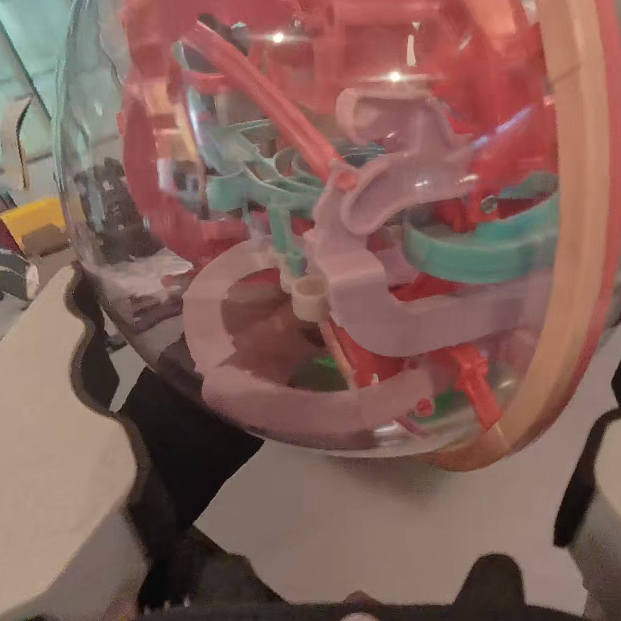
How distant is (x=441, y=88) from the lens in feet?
0.28

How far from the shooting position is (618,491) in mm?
65

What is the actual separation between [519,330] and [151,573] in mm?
496

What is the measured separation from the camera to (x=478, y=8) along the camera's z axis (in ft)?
0.26

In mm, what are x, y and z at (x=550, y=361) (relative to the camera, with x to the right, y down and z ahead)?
(42, 8, 85)

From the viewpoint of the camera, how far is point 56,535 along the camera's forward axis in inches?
2.67

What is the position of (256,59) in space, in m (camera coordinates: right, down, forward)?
(-0.009, -0.046, 0.094)

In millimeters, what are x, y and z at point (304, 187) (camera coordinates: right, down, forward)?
(0, -23, 93)

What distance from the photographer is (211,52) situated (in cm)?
9.7

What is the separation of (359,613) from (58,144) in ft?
0.36

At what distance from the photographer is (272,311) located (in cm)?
10.4

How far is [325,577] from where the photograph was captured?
492mm

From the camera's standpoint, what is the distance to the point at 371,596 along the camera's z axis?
0.46 m

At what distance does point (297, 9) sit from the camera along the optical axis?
0.300 feet
